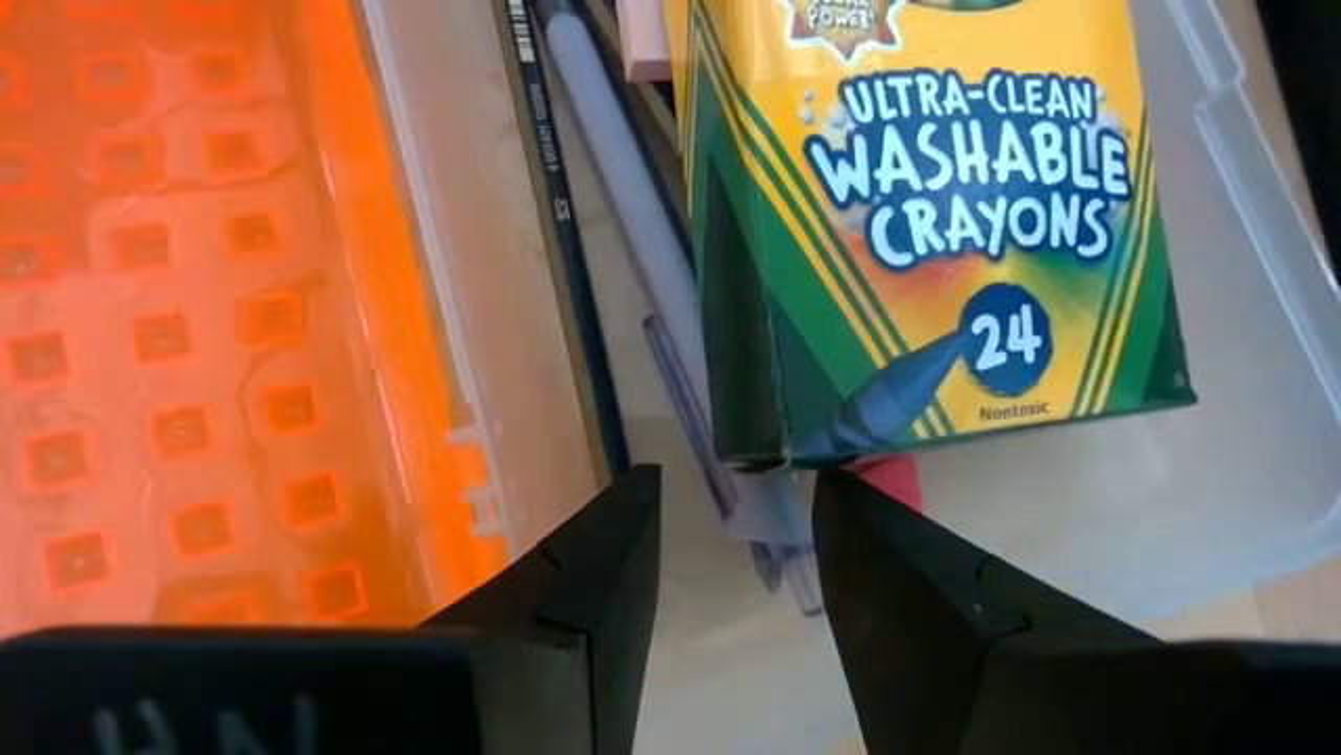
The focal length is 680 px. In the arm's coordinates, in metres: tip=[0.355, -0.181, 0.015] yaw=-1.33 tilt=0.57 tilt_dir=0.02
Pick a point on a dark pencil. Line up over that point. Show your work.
Dark pencil: pixel (547, 170)
Where the gripper would land: (730, 504)
Offset right in the picture ≈ -0.033 m
Offset up in the picture ≈ 0.062 m
Picture right, in the arm's axes = (cos(yaw), sin(yaw)) = (cos(-1.33), sin(-1.33)) = (0.238, -0.971)
Picture up, in the arm's axes = (-sin(yaw), cos(yaw)) = (0.971, 0.238)
Move = offset right × picture right + offset up × picture up = -0.033 × (0.238, -0.971) + 0.062 × (0.971, 0.238) = (0.052, 0.047) m
New position = tip + move = (0.355, -0.181) + (0.052, 0.047) = (0.407, -0.134) m
Length of the move = √(0.052² + 0.047²) = 0.070 m
Lined up before the move (within 0.02 m)? 0.070 ≥ 0.02, so no
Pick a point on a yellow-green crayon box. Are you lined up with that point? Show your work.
Yellow-green crayon box: pixel (922, 208)
Where the gripper would land: (730, 504)
Offset right in the picture ≈ 0.019 m
Offset up in the picture ≈ 0.036 m
Picture right, in the arm's axes = (cos(yaw), sin(yaw)) = (cos(-1.33), sin(-1.33)) = (0.238, -0.971)
Picture up, in the arm's axes = (-sin(yaw), cos(yaw)) = (0.971, 0.238)
Move = offset right × picture right + offset up × picture up = 0.019 × (0.238, -0.971) + 0.036 × (0.971, 0.238) = (0.039, -0.010) m
New position = tip + move = (0.355, -0.181) + (0.039, -0.010) = (0.394, -0.191) m
Length of the move = √(0.039² + (-0.010)²) = 0.040 m
Lined up (within 0.02 m)? 0.040 ≥ 0.02, so no
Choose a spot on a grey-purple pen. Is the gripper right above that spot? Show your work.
Grey-purple pen: pixel (629, 231)
Where the gripper would land: (730, 504)
Offset right in the picture ≈ -0.018 m
Offset up in the picture ≈ 0.050 m
Picture right, in the arm's axes = (cos(yaw), sin(yaw)) = (cos(-1.33), sin(-1.33)) = (0.238, -0.971)
Picture up, in the arm's axes = (-sin(yaw), cos(yaw)) = (0.971, 0.238)
Move = offset right × picture right + offset up × picture up = -0.018 × (0.238, -0.971) + 0.050 × (0.971, 0.238) = (0.044, 0.029) m
New position = tip + move = (0.355, -0.181) + (0.044, 0.029) = (0.399, -0.152) m
Length of the move = √(0.044² + 0.029²) = 0.053 m
Lined up (within 0.02 m)? 0.053 ≥ 0.02, so no
